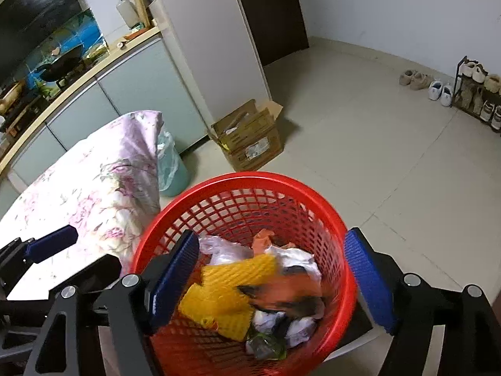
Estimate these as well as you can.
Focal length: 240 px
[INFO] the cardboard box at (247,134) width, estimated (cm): 30.6
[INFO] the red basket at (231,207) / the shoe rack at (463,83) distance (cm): 151.7
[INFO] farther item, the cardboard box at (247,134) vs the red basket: cardboard box
